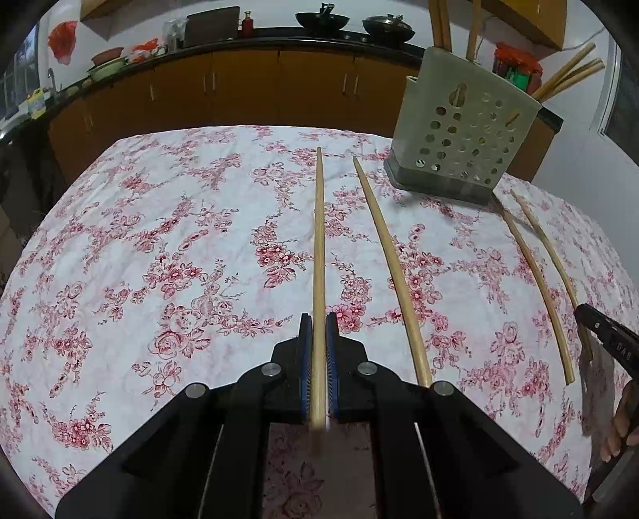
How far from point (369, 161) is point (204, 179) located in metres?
0.178

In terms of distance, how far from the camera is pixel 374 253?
0.565 feet

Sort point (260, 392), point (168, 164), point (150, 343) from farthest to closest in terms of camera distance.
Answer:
point (168, 164) > point (150, 343) > point (260, 392)

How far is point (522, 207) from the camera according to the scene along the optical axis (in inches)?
10.29

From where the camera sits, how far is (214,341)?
12.0 cm

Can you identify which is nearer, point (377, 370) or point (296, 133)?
point (377, 370)

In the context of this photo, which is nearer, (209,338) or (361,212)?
(209,338)

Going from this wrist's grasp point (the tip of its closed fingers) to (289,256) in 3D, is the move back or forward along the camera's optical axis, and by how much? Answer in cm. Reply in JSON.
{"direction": "forward", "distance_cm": 3.2}

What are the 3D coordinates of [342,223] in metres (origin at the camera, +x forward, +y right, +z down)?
(0.189, 0.019, -0.028)

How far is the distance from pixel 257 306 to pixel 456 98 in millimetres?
221

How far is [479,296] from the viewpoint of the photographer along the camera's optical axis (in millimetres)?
156

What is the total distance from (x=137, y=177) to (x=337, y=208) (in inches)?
8.97

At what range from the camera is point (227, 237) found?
16.8 cm

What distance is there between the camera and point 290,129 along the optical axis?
30.0 centimetres

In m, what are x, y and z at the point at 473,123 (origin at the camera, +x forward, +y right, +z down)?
(0.166, 0.141, -0.123)

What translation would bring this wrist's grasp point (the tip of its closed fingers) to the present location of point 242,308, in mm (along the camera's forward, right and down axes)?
(5, -44, -7)

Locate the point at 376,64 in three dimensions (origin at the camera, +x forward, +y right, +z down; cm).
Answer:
(94.9, 29.8, -99.8)

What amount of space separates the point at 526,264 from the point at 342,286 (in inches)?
7.91

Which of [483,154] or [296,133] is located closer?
[483,154]

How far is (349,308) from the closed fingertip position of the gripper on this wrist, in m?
0.023

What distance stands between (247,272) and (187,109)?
1505mm

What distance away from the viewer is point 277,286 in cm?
14.8

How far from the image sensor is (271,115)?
1.194 m

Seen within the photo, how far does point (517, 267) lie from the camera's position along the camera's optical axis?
0.181 metres

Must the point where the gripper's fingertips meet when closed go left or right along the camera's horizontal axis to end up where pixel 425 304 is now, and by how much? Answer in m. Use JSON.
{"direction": "right", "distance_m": 0.070}

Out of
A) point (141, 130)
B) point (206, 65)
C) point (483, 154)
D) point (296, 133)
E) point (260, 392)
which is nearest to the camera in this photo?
point (260, 392)

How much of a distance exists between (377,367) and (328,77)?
1361 millimetres
